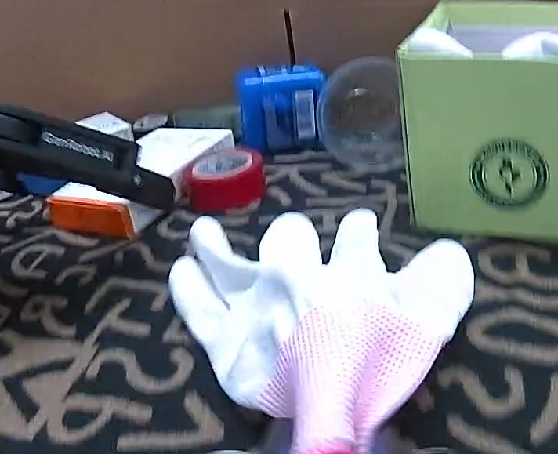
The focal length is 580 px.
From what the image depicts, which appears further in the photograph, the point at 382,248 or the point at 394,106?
the point at 394,106

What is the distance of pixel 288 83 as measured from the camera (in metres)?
0.380

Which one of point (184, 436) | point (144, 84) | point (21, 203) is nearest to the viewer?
point (184, 436)

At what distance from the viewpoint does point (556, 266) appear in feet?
0.784

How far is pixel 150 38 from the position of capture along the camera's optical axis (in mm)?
453

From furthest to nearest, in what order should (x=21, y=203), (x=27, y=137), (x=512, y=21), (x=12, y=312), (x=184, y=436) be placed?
(x=21, y=203), (x=512, y=21), (x=12, y=312), (x=27, y=137), (x=184, y=436)

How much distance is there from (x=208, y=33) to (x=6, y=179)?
226 mm

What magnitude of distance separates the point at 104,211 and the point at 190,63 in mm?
184

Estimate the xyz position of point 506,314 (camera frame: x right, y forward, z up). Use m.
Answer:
(0.089, 0.215, -0.033)

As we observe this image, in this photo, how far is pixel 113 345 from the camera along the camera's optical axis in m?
0.233

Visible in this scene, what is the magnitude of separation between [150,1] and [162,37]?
1.23 inches

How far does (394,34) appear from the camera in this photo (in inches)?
15.71

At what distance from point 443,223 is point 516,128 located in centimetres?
6.1

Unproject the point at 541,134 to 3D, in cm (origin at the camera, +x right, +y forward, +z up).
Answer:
(11.2, 23.3, 4.2)

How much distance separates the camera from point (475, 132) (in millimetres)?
246

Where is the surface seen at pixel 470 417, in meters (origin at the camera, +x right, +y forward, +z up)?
(0.061, 0.173, -0.060)

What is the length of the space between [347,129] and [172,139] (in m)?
0.120

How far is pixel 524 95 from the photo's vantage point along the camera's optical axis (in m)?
0.228

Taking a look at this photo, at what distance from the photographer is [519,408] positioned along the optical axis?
0.566ft

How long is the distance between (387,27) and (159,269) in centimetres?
24.0

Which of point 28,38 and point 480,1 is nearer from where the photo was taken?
point 480,1

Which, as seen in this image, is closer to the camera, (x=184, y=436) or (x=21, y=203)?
(x=184, y=436)

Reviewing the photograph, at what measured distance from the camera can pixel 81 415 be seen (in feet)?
0.649
